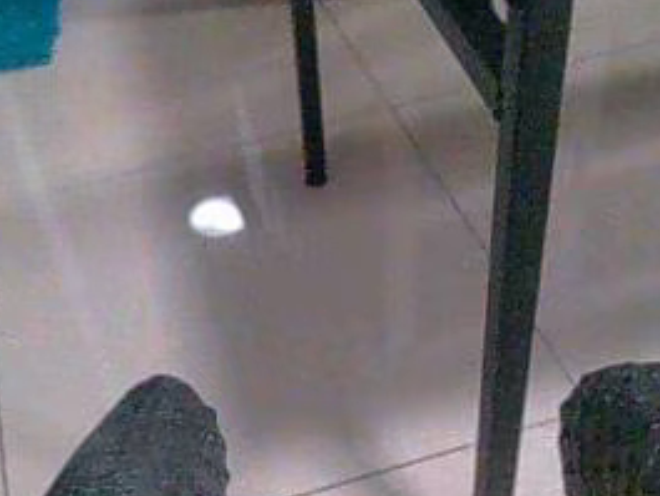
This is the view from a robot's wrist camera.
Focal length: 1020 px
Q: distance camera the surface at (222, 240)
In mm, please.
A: Approx. 1133 millimeters.
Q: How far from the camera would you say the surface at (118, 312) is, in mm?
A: Approx. 1064 millimeters.
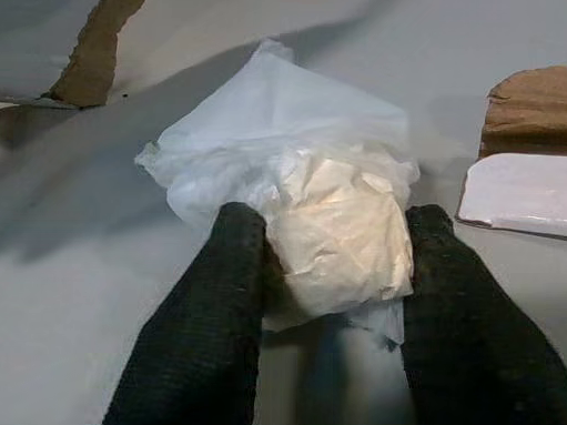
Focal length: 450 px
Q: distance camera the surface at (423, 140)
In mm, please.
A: Approx. 116 millimeters.
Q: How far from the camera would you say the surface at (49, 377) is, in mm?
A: Approx. 105 millimeters.
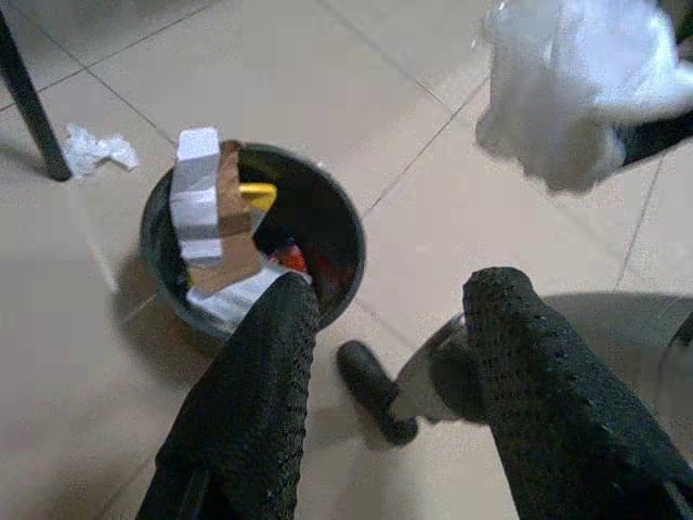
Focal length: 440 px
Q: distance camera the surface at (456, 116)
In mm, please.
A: Approx. 1029 millimeters.
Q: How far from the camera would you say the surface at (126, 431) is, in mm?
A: Approx. 583 millimeters.
